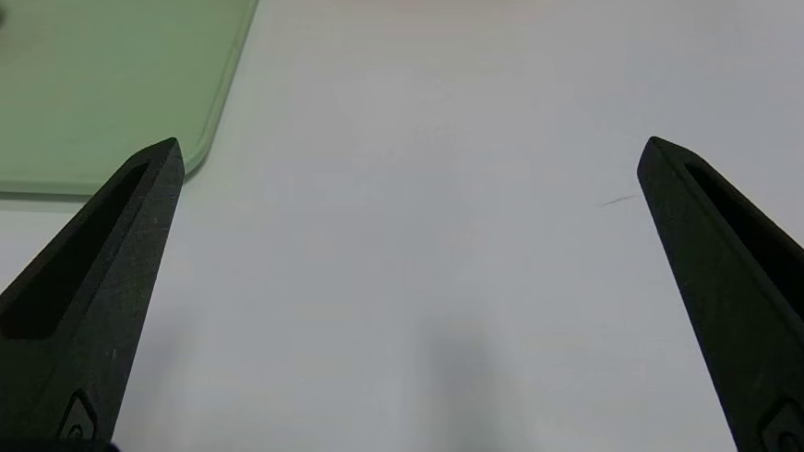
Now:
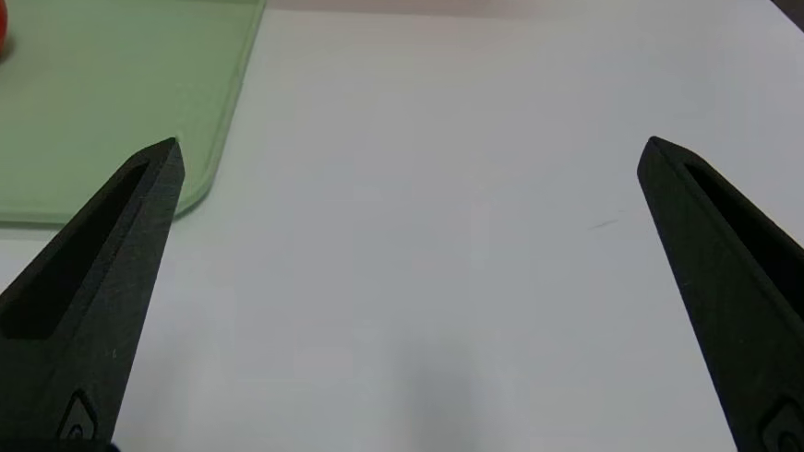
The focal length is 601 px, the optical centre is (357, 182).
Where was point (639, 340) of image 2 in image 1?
[660, 320]
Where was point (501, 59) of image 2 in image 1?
[511, 34]
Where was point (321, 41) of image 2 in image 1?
[323, 15]
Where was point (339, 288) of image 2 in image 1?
[340, 263]
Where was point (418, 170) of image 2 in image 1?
[425, 144]
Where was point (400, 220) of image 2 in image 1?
[405, 194]
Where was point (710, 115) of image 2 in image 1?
[730, 92]
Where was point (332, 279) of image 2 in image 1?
[333, 254]
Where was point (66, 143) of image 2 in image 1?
[54, 114]
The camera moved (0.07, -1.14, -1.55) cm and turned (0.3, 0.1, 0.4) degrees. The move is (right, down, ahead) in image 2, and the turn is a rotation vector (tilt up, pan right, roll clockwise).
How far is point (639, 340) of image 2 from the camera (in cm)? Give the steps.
Same point in image 1: (660, 320)
Lens distortion: small
With the camera's turn undone = (660, 320) rotated by (-0.3, -0.1, -0.4) degrees = (660, 321)
Parallax in x = 660 - 639 = 21 px
Pixels from centre = 660 - 357 = 303 px
Depth = (focal length × move right - pixels from centre × move ahead) / parallax = (601 × 0.07 - 303 × (-1.55)) / 21 = (42.07 - (-469.65)) / 21 = 511.72 / 21 = 24.4 cm
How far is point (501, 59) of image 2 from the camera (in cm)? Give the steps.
Same point in image 1: (511, 34)
Lens distortion: small
With the camera's turn undone = (511, 34) rotated by (-0.3, -0.1, -0.4) degrees = (509, 36)
Parallax in y = 36 - 59 = -23 px
Pixels from centre = 36 - 182 = -146 px
Depth = (focal length × move down - pixels from centre × move ahead) / parallax = (601 × (-1.14) - (-146) × (-1.55)) / (-23) = (-685.14 - 226.3) / (-23) = -911.44 / (-23) = 39.6 cm
